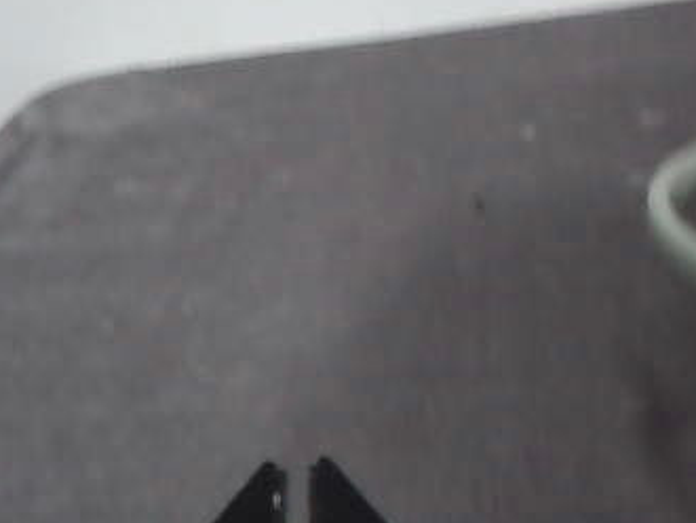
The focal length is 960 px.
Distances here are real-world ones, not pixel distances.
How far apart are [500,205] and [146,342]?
192 mm

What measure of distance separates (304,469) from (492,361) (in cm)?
9.0

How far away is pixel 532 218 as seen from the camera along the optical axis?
47.9cm

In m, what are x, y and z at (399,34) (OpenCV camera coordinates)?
(0.040, -0.177, 0.751)

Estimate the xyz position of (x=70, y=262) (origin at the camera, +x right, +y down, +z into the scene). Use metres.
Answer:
(-0.151, 0.001, 0.516)

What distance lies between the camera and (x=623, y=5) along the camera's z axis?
725mm

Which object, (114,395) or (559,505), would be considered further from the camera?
(114,395)

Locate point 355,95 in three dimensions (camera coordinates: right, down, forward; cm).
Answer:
(0.5, -11.5, 66.6)

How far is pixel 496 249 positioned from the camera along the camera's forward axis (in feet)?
1.505

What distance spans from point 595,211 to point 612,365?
12.0cm

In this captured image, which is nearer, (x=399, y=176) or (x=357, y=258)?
(x=357, y=258)

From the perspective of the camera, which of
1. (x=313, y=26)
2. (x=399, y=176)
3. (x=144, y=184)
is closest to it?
(x=399, y=176)

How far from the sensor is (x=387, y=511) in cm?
32.6

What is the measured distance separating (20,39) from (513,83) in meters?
0.397

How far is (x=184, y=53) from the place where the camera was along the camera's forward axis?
0.759 metres

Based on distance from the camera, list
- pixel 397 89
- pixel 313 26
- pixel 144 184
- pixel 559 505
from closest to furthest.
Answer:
pixel 559 505 → pixel 144 184 → pixel 397 89 → pixel 313 26

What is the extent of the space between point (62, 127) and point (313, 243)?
1.036 ft

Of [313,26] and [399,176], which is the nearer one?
[399,176]

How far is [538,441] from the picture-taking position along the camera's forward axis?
13.57 inches

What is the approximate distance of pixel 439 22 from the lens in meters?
0.738

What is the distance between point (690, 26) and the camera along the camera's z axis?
666 mm

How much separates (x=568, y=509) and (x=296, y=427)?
4.25 inches

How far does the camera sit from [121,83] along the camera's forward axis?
786mm
